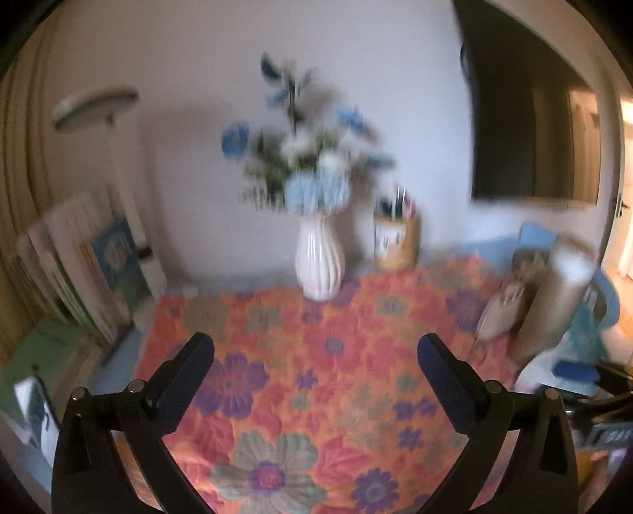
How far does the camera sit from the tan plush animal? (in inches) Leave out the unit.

Tan plush animal not visible

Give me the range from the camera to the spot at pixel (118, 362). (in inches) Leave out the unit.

12.8

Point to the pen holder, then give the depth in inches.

(396, 241), 18.2 inches

